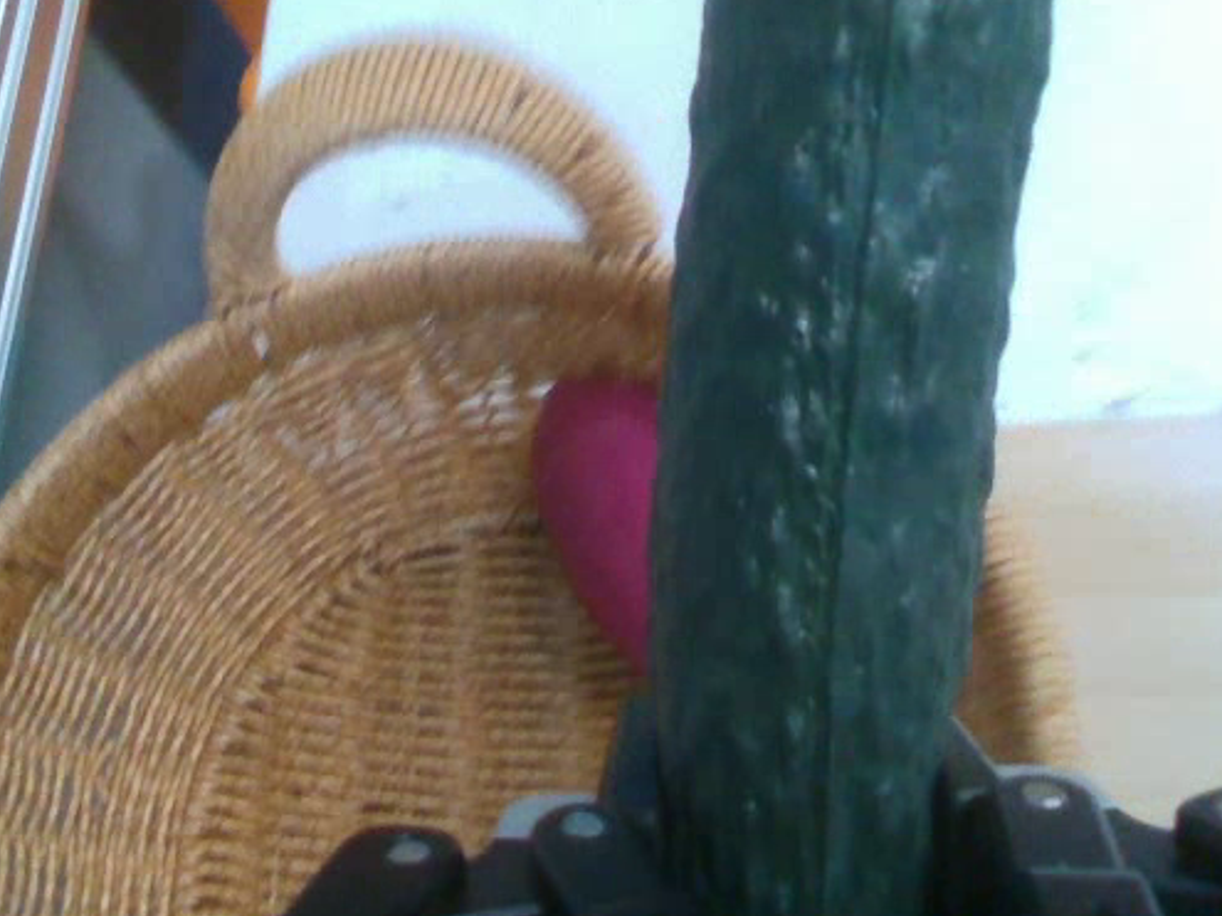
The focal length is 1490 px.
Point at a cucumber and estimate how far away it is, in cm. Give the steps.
Pixel: (875, 55)
Edges: (659, 428), (990, 469)
Apparent span = sqrt((990 - 659)^2 + (469 - 428)^2) = 334 px
Actual span: about 3.2 cm
Distance = focal length * actual span / apparent span = 1490 * 3.2 / 334 = 14.3 cm
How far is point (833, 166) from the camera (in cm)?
13.3
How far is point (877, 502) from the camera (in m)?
0.14
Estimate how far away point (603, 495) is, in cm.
34.9
